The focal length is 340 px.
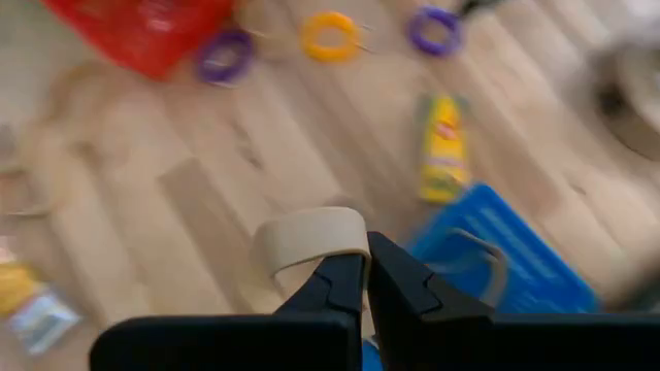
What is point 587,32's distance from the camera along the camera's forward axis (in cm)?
32.8

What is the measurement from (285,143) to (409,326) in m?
0.251

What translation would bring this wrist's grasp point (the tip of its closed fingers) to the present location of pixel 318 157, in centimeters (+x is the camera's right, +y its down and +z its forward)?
(-2.7, -4.4, 18.9)

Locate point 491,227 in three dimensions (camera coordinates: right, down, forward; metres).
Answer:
(0.119, 0.032, 0.257)

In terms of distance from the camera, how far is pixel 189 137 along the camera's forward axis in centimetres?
29.7

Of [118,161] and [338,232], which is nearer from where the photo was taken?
[338,232]

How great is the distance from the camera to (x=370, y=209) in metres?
0.291

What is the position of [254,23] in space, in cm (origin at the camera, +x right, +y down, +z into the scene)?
(-7.9, -15.6, 31.9)

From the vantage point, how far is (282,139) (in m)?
0.300

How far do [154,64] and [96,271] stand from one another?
0.592 feet

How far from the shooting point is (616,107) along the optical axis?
11.64 inches

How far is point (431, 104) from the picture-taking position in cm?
29.6

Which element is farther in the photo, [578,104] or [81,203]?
[578,104]

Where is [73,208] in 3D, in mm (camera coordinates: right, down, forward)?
(-225, 20, 283)

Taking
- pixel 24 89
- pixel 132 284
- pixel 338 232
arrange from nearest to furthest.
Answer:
pixel 338 232 < pixel 132 284 < pixel 24 89

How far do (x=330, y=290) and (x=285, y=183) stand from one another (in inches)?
9.13

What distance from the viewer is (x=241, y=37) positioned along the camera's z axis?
0.310m

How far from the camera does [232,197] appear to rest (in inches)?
11.38

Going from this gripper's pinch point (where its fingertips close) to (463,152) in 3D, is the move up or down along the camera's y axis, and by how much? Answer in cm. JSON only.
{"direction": "up", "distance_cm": 4.7}

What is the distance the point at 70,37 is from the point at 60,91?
0.054m

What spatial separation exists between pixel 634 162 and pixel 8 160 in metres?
0.562

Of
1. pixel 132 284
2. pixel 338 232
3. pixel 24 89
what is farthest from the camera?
pixel 24 89

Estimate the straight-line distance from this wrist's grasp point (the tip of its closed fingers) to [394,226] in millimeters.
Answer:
185

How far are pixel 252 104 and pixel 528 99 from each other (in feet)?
0.849

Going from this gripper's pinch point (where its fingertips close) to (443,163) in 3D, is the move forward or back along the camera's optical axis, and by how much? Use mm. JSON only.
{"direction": "forward", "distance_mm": 174}

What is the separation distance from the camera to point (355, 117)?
305 millimetres

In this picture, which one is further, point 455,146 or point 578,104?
point 578,104
